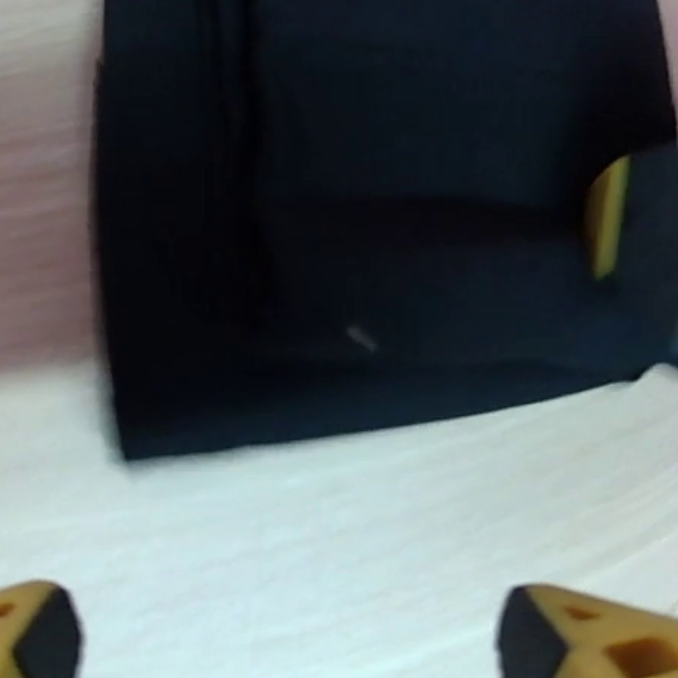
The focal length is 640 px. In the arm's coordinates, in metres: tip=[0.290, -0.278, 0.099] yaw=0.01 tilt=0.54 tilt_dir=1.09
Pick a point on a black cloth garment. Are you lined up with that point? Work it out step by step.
Black cloth garment: pixel (385, 47)
Where the gripper would land: (199, 474)
Error right in the picture ~ 0.054 m
Error up in the picture ~ 0.128 m
Picture right, in the arm's axes = (cos(yaw), sin(yaw)) = (cos(0.01), sin(0.01)) = (1.000, 0.010)
Picture up, in the arm's axes = (-sin(yaw), cos(yaw)) = (-0.010, 1.000)
Move = error right * picture right + error up * picture up = 0.054 * (1.000, 0.010) + 0.128 * (-0.010, 1.000) = (0.053, 0.129) m
New position = tip + move = (0.290, -0.278) + (0.053, 0.129) = (0.343, -0.149) m
Distance to move = sqrt(0.053**2 + 0.129**2) = 0.139 m
Lined up (within 0.02 m)? 0.139 >= 0.02, so no
